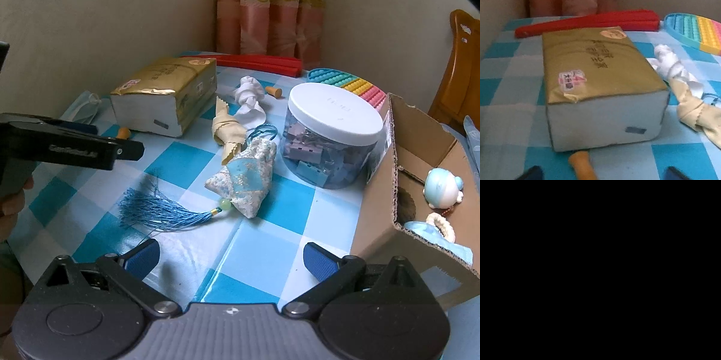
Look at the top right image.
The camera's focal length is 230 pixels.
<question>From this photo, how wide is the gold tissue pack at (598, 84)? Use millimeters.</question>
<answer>approximately 89mm</answer>
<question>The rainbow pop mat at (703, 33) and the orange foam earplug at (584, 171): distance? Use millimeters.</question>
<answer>approximately 385mm</answer>
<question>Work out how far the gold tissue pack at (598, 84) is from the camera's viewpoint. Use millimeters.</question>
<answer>approximately 163mm</answer>
